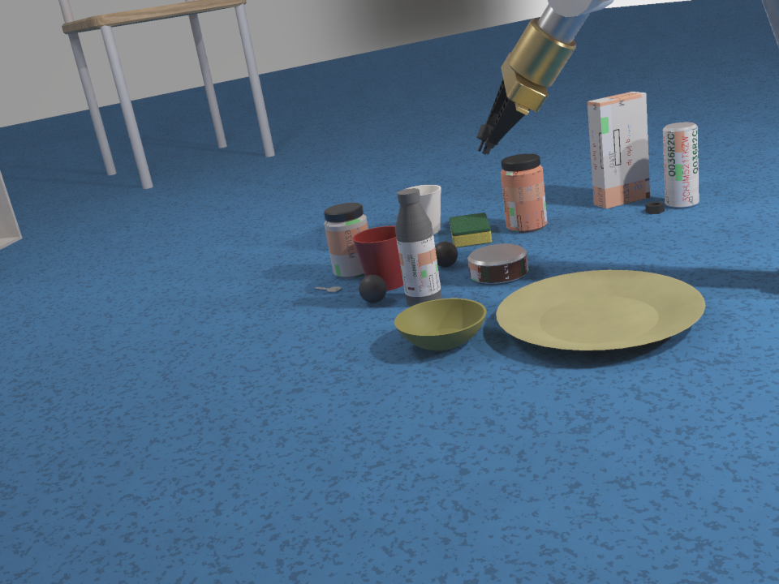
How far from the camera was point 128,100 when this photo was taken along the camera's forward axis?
2.142 m

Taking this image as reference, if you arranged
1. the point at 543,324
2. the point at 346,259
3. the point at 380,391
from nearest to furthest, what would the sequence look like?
the point at 380,391 < the point at 543,324 < the point at 346,259

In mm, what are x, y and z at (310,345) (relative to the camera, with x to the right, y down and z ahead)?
(-102, 68, 1033)

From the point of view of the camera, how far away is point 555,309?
3.314ft

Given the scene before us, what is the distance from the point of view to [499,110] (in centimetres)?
121.2

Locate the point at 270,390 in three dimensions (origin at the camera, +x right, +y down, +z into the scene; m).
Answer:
(-0.137, 0.114, 0.928)

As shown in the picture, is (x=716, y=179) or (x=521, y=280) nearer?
(x=521, y=280)

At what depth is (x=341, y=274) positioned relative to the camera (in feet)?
4.096

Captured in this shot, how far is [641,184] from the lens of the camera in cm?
139.8

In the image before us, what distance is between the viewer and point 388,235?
1207 millimetres

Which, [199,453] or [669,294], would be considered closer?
[199,453]

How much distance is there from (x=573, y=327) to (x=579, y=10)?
16.61 inches

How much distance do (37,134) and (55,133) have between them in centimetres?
16.3

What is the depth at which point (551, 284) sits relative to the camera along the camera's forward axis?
105.7 centimetres

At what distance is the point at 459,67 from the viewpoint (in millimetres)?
3950

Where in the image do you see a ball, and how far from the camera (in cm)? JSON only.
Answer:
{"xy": [372, 289], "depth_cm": 111.5}

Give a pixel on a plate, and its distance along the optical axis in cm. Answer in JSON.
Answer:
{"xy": [600, 310], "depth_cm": 98.7}

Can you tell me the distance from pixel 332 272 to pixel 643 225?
502mm

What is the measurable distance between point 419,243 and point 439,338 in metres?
0.187
